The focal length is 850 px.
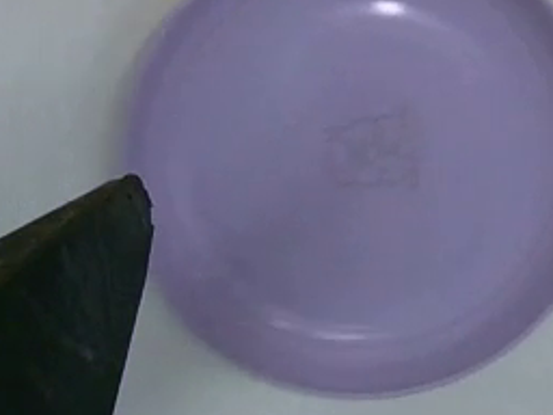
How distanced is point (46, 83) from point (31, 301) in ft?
0.864

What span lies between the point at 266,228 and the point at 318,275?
0.102 ft

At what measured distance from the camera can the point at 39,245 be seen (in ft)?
0.387

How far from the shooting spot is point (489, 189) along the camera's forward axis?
36.5 centimetres

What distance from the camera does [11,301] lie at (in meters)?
0.109

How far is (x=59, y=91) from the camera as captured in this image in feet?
1.190

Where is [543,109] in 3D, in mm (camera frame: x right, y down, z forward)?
(114, -41, 350)

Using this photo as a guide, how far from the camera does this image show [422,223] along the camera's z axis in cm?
37.0

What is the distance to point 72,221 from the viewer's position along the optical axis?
0.127m

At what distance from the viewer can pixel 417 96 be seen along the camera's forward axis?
1.162 feet

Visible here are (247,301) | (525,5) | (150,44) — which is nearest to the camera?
(525,5)

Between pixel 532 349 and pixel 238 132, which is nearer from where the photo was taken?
pixel 238 132

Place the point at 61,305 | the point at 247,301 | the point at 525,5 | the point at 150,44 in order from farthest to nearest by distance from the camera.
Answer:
the point at 247,301
the point at 150,44
the point at 525,5
the point at 61,305

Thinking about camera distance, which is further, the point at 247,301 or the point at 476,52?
the point at 247,301

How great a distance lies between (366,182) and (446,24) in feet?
0.249

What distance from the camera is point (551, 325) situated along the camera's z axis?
1.260 feet

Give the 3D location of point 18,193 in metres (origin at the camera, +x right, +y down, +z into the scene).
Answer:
(-0.103, -0.007, 0.375)

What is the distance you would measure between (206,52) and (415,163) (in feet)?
0.325

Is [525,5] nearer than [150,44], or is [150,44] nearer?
[525,5]

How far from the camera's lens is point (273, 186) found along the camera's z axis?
368 millimetres

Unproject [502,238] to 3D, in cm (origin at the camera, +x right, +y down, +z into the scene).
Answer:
(10.0, 1.5, 37.1)

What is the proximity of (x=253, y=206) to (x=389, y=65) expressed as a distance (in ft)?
0.272
